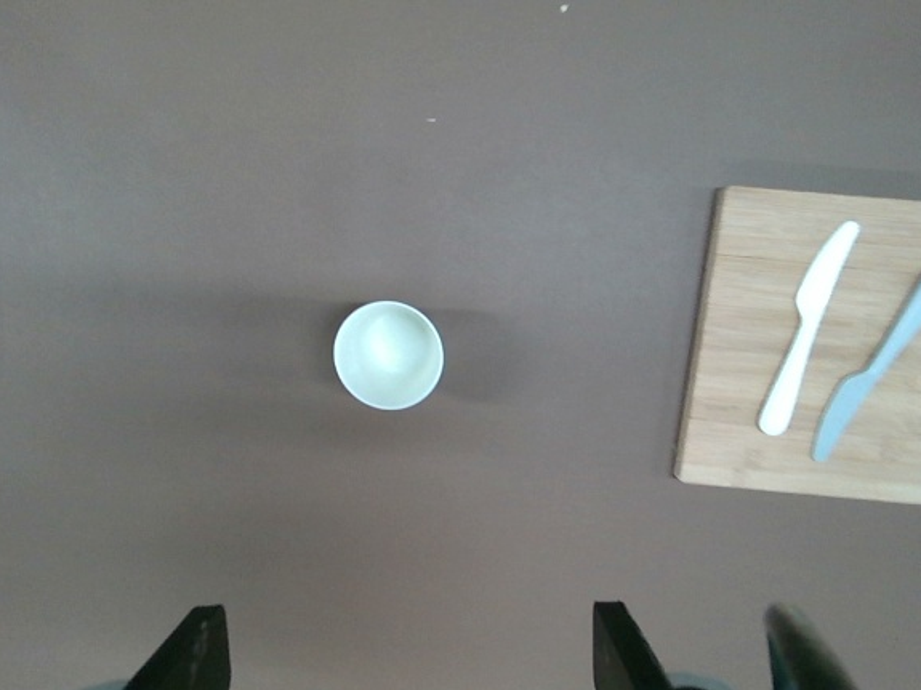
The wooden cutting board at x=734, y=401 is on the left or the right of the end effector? right
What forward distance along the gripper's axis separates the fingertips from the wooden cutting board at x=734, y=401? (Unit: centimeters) 32.9
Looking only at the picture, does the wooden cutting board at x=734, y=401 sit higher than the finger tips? yes
